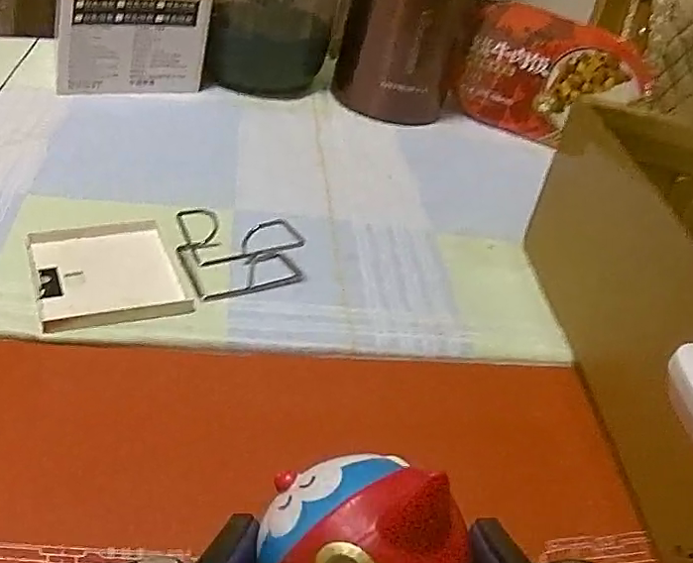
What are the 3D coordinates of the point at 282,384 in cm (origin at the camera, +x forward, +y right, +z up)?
(38.9, -3.4, -5.4)

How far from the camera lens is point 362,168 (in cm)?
59.9

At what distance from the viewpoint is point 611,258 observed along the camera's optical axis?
0.42 meters

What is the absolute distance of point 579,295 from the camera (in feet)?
1.49

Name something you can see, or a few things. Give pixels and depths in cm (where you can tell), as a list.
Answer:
- wire puzzle (240, 259)
- checked cloth (388, 199): 56.8 cm
- flat white box (105, 270): 43.4 cm

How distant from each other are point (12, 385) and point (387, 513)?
28.5 cm

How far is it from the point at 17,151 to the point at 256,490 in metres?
0.35

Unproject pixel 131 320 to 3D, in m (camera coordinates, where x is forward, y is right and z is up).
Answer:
(0.403, -0.120, -0.020)

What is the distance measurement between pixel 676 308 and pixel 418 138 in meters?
0.37

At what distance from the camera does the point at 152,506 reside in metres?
0.31

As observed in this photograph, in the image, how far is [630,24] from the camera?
0.78 m

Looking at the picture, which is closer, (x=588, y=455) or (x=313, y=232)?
(x=588, y=455)

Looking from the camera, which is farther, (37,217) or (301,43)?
(301,43)

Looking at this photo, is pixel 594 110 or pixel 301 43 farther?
pixel 301 43

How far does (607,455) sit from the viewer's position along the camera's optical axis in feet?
1.29

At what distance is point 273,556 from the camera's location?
13.1cm

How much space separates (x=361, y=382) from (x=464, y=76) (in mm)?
425

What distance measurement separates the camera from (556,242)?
1.622ft
